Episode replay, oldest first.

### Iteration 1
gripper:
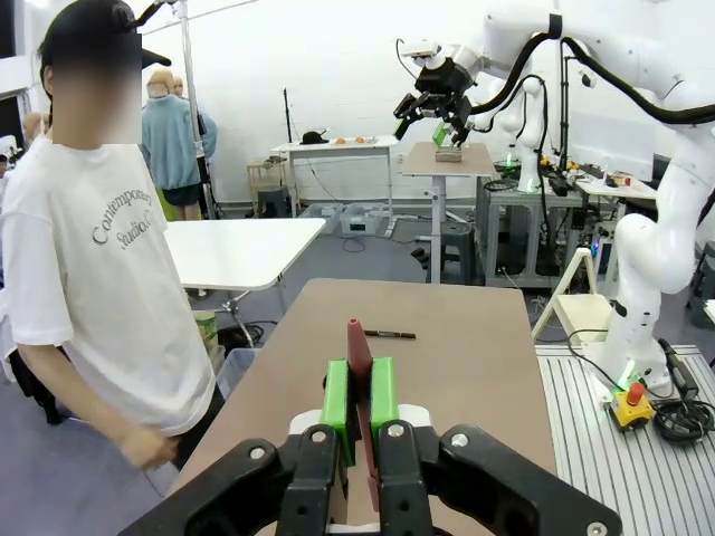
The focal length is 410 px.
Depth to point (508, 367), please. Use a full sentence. As far as I can tell, point (508, 367) is 0.77 metres from the camera.

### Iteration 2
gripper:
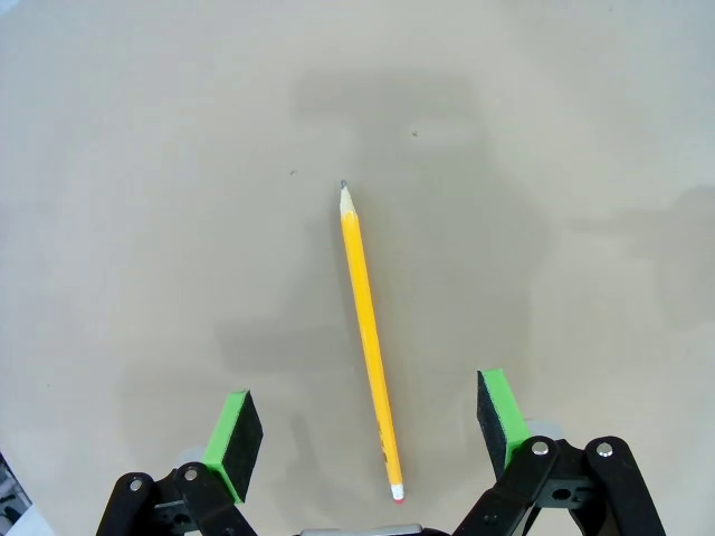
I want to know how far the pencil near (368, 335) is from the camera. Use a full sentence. In this image, the depth of the pencil near (368, 335) is roughly 0.19 metres.

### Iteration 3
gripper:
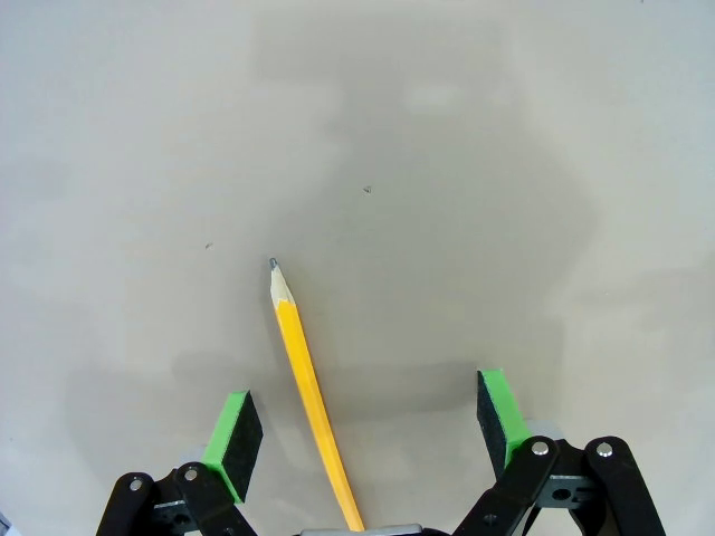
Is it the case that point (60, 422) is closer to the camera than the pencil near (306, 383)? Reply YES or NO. NO
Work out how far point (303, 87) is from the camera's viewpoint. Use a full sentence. From the viewpoint of this photo, point (303, 87) is 0.11 metres away.
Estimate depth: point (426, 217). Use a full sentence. Measured from the camera, point (426, 217) is 0.13 metres away.

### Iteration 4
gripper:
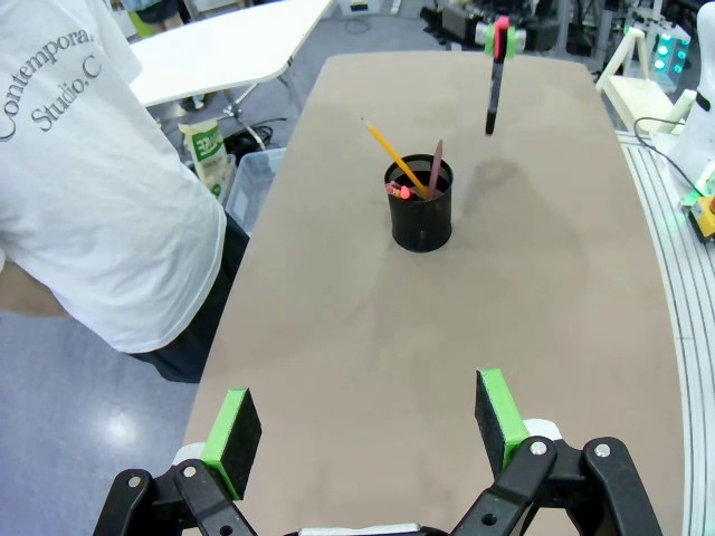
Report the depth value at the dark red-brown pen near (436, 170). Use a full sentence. The dark red-brown pen near (436, 170) lies at roughly 0.47 metres from the camera.
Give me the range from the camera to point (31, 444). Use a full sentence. The camera sees point (31, 444) at a depth of 1.43 metres.
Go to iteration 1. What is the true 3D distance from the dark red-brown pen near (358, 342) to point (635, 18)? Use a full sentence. The dark red-brown pen near (358, 342) and point (635, 18) sit about 4.99 metres from each other.
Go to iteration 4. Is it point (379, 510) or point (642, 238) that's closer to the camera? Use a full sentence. Of point (379, 510) and point (642, 238), the camera is closer to point (379, 510).
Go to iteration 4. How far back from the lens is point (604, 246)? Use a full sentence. Point (604, 246) is at a depth of 0.49 metres.
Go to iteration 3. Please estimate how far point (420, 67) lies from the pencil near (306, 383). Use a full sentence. As the crow flies, point (420, 67) to the pencil near (306, 383) is 0.11 metres.
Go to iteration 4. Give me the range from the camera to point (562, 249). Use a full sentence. Point (562, 249) has a depth from the camera of 0.50 metres.
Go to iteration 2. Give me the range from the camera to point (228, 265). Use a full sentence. The picture puts point (228, 265) at a depth of 0.19 metres.
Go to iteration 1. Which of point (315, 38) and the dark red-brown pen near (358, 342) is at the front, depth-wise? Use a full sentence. Depth-wise, of point (315, 38) and the dark red-brown pen near (358, 342), the nearer is the dark red-brown pen near (358, 342).
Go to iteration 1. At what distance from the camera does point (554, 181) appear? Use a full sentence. From the lens, point (554, 181) is about 2.42 metres away.
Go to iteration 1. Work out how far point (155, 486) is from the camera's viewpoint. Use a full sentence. In camera coordinates, point (155, 486) has a depth of 1.50 metres.
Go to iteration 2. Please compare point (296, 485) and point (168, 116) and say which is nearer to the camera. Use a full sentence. Of the two, point (296, 485) and point (168, 116), the one nearest the camera is point (168, 116).
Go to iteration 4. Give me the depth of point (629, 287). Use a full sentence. The distance from the camera to point (629, 287) is 0.45 metres.
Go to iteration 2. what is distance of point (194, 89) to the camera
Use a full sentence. Point (194, 89) lies at roughly 0.17 metres from the camera.
